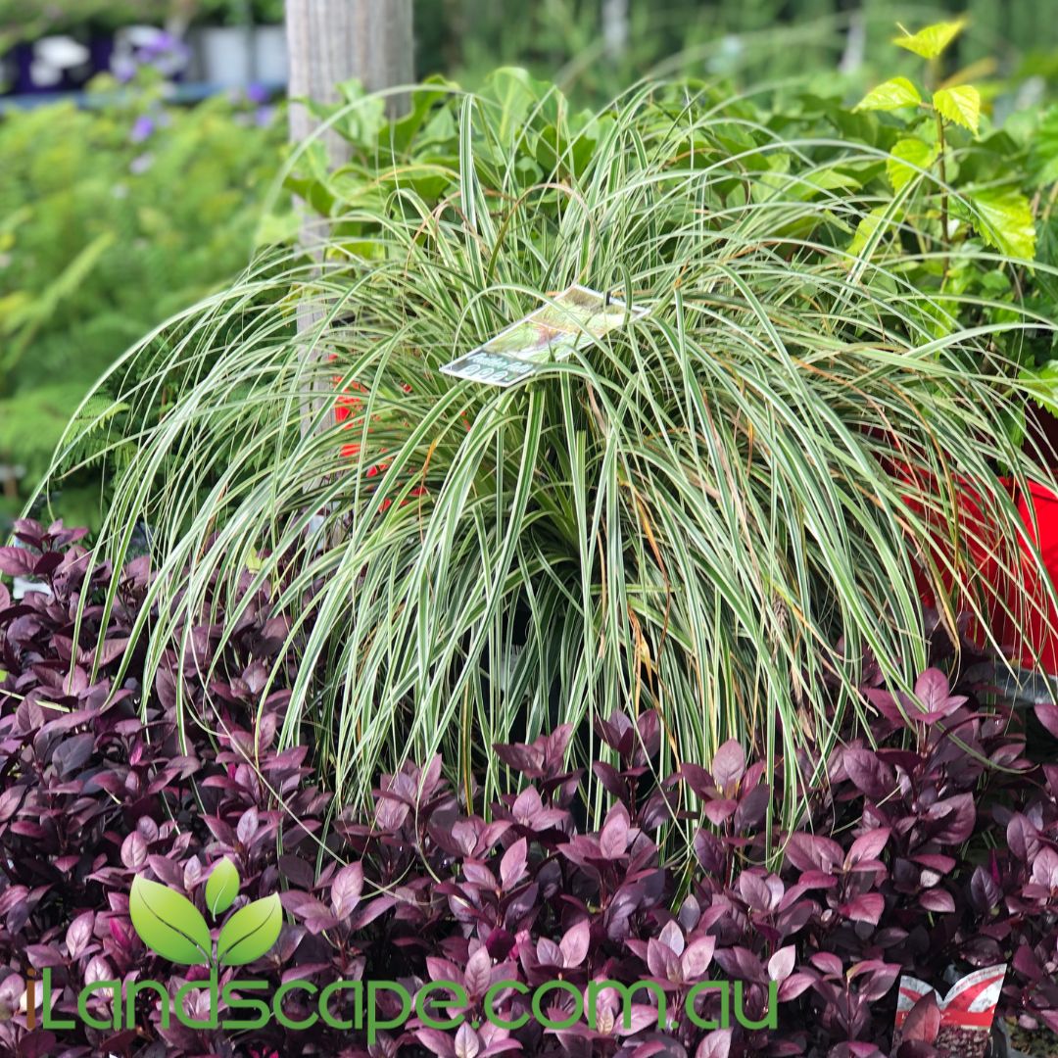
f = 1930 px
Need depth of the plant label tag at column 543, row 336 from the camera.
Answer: 101 cm.
